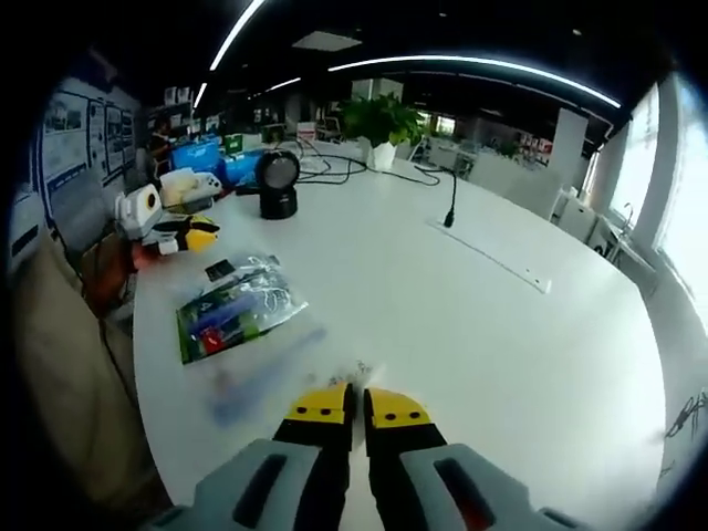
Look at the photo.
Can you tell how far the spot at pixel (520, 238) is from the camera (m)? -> 0.512 m.
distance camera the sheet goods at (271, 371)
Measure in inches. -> 7.6 in.
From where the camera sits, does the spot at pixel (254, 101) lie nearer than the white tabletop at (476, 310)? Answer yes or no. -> No.
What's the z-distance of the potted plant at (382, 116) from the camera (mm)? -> 711 mm.
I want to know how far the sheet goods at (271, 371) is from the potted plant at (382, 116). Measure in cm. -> 85.0 cm.
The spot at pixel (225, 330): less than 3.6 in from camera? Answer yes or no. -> No.
